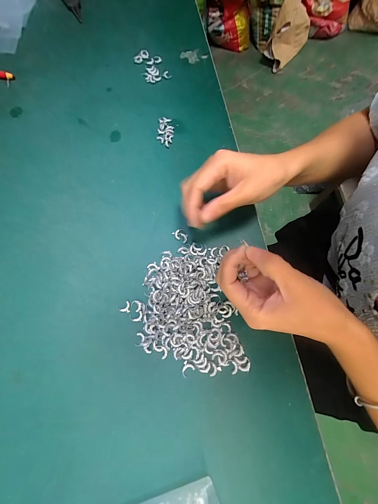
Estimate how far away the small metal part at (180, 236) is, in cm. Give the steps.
Edge pixels: (176, 230), (186, 243)
Real size ≈ 2.1 cm
Size in the image = √((186 - 176)² + (243 - 230)²) = 16 px
Focal length ≈ 230 px
Distance = focal length · real size / size in the image = 230 · 2.1 / 16 = 30.2 cm
